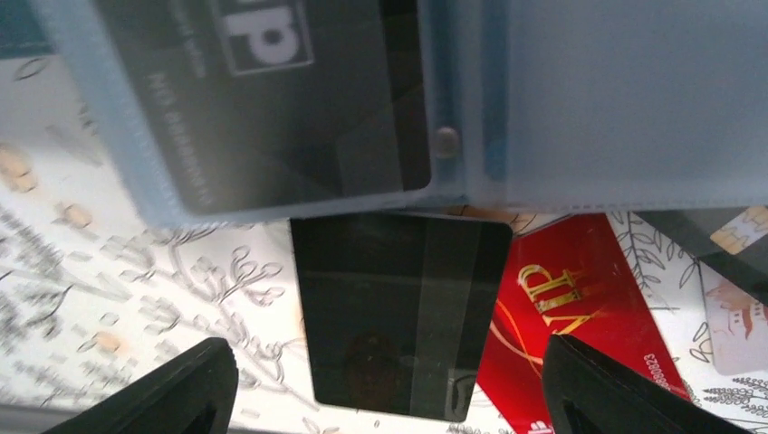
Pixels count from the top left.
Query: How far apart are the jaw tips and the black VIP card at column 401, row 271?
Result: The distance separating the black VIP card at column 401, row 271 from the fingertips is 0.02 m.
